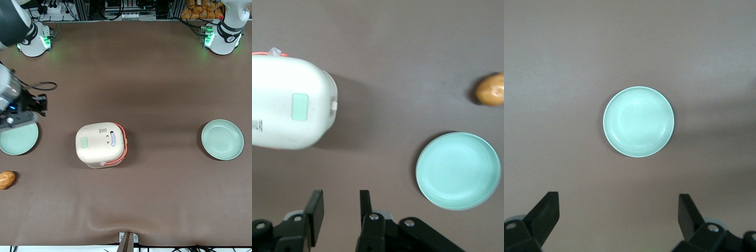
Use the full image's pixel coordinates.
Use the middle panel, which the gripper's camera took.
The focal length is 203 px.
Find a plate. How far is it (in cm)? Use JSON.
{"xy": [458, 169], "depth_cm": 50.8}
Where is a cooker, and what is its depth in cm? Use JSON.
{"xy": [278, 102], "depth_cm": 33.6}
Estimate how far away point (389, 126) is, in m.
0.51
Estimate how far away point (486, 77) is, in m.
0.48
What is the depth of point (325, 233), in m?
0.57
